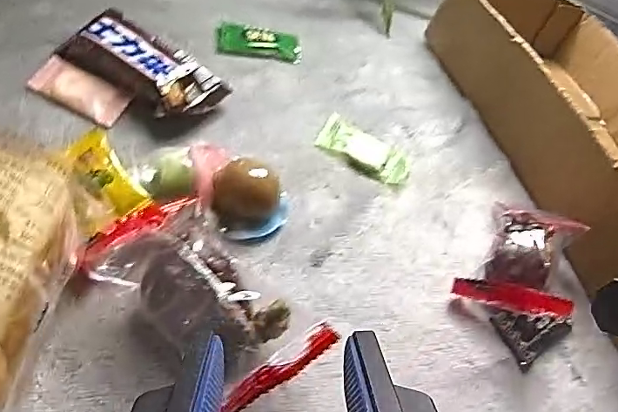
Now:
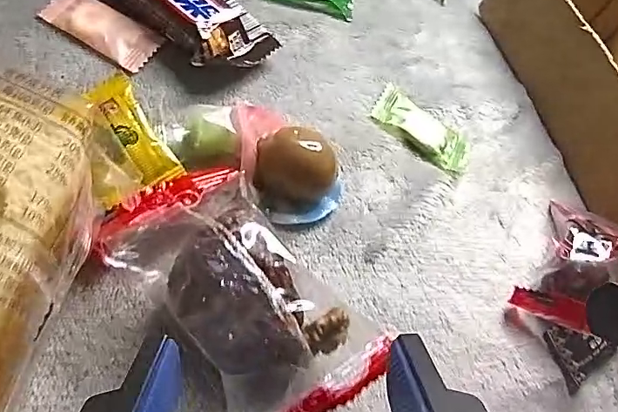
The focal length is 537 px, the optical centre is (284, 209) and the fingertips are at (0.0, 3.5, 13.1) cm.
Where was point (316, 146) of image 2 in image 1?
[262, 174]
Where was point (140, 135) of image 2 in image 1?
[115, 176]
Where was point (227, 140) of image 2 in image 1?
[186, 175]
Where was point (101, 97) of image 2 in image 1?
[81, 149]
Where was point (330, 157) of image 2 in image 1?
[274, 181]
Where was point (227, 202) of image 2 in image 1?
[185, 221]
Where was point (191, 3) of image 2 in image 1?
[152, 63]
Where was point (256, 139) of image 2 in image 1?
[211, 173]
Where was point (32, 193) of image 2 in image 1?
[27, 221]
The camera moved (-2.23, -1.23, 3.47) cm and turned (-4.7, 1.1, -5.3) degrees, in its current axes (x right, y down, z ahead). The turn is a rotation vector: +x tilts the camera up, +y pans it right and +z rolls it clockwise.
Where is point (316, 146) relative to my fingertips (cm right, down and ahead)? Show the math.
In image 1: (262, 174)
Lens distortion: small
With the camera's turn undone = (262, 174) rotated by (4.7, -1.1, 5.3) degrees = (257, 127)
Disparity in x = 257 - 316 = -59 px
Pixels from centre = 257 - 284 = -27 px
Depth = (focal length · move right - pixels from centre · move ahead) / disparity = (537 · (-2.23) - (-27) · 3.47) / (-59) = (-1197.51 - (-93.69)) / (-59) = -1103.82 / (-59) = 18.7 cm
Right of the camera = (x - centre x) · depth / focal length = (316 - 284) · 18.7 / 537 = 1.1 cm
Down from the camera = (y - centre y) · depth / focal length = (146 - 209) · 18.7 / 537 = -2.2 cm
Offset = (right, down, depth) - fingertips = (1.1, -2.2, 18.7) - (0.0, 3.5, 13.1) = (1.1, -5.7, 5.6) cm
If I closed now, would that point be between the fingertips? no
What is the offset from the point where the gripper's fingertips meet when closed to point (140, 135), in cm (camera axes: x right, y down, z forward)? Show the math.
In image 1: (115, 176)
Lens distortion: too large to triangulate
Depth ≈ 16.6 cm
Right of the camera ≈ -4.6 cm
Down from the camera ≈ -2.4 cm
Offset = (right, down, depth) - fingertips = (-4.6, -2.4, 16.6) - (0.0, 3.5, 13.1) = (-4.6, -5.9, 3.5) cm
If I closed now, would that point be between the fingertips? no
